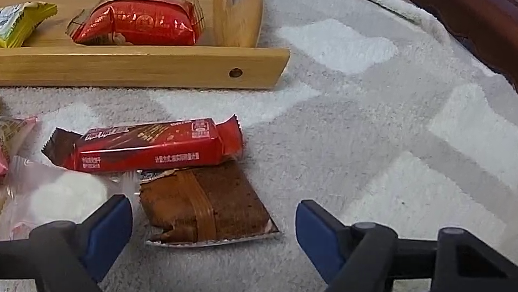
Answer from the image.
1. To place the yellow pack seen at 1,26 at the red foil pack seen at 140,20, which direction across the image would it travel, left or right?
right
2. To be at the red foil pack seen at 140,20, must the white round sweet go farther from the camera or closer to it?
farther
3. The yellow pack seen at 1,26 is the destination. Which way should the brown cake slice be pushed: left or right?
left
4. To get to the brown cake slice, what vertical direction in the photo does the yellow pack seen at 1,26 need to move in?
down
5. In camera depth, does carrying the white round sweet to the yellow pack seen at 1,26 take it farther from the lens or closer to the lens?
farther
6. Which way must the wooden tray seen at 59,71 move to reach the red foil pack seen at 140,20, left or right?
right
7. Which horizontal direction in the frame leads the white round sweet to the brown cake slice?
right
